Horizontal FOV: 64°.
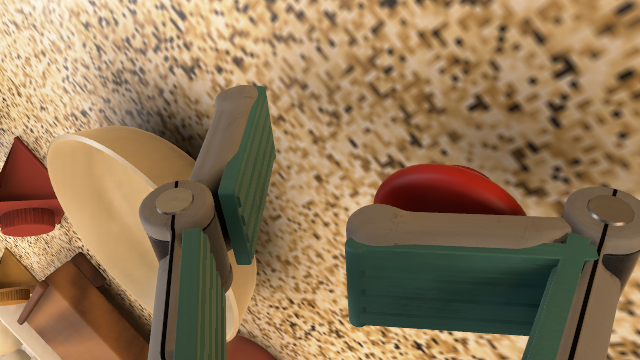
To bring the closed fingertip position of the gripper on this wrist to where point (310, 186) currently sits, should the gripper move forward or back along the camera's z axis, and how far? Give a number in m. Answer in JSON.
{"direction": "forward", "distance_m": 0.048}

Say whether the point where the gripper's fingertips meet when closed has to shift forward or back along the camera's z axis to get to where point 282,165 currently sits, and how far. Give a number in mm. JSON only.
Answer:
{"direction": "forward", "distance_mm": 50}

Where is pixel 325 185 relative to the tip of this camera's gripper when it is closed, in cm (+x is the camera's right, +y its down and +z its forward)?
(-0.4, 1.0, 4.3)

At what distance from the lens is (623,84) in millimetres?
105

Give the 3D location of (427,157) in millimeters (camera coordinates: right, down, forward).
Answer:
(30, -6, 145)

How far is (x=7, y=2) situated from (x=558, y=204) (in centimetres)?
24.5

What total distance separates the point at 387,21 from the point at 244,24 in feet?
0.16

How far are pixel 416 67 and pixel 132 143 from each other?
109mm

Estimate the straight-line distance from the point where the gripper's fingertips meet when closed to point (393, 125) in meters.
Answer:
0.02

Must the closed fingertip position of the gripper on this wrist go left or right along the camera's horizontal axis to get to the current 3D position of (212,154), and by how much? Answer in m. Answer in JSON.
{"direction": "left", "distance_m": 0.031}

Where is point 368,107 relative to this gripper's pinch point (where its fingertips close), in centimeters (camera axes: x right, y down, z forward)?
(0.8, -1.2, 1.1)

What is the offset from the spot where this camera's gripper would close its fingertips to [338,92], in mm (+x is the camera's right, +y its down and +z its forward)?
(-1, -17, 15)

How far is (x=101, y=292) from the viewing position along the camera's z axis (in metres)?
0.43

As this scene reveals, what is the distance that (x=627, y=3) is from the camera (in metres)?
0.10

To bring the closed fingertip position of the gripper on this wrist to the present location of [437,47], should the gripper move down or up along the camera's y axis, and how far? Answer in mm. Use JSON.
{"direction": "up", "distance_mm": 24}

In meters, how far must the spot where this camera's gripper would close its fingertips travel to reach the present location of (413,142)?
0.02

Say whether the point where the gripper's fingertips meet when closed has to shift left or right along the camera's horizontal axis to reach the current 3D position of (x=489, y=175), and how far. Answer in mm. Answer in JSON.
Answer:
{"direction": "right", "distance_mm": 39}

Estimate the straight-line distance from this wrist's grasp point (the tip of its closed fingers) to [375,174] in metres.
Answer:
0.03

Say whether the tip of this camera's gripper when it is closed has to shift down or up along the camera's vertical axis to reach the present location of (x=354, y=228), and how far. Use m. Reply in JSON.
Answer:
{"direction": "down", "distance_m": 0.017}

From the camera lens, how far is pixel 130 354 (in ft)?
1.26
